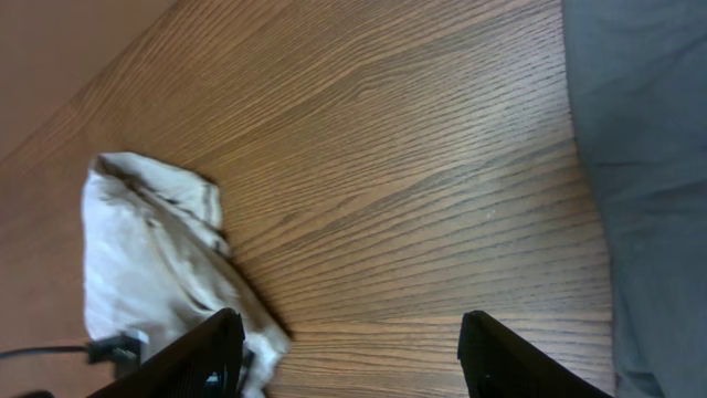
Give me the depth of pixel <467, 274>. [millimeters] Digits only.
288
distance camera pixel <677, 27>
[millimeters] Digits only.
184
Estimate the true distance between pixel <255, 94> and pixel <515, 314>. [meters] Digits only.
0.306
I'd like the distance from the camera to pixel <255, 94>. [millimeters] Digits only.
358
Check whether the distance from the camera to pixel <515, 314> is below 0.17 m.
No.
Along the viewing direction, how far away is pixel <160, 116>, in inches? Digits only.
17.2
